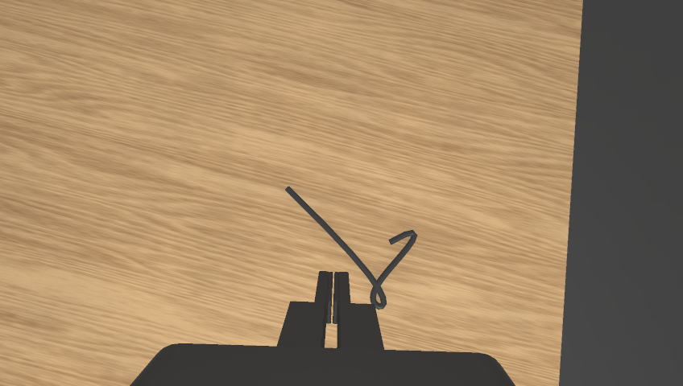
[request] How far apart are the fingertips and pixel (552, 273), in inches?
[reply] 8.4 inches
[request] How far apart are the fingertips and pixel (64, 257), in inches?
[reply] 9.8 inches
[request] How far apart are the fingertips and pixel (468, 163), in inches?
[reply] 7.3 inches
